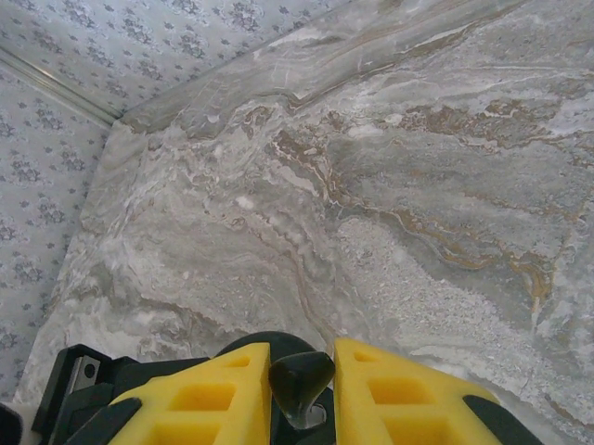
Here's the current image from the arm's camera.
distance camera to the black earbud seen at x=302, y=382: 8.5 cm
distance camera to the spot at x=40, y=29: 59.1 cm
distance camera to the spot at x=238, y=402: 6.3 cm
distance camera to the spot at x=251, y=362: 7.9 cm
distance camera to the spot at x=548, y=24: 28.9 cm
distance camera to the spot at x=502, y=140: 27.6 cm
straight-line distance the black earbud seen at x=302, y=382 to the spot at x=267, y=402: 0.9 cm
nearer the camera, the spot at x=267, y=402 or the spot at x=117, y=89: the spot at x=267, y=402
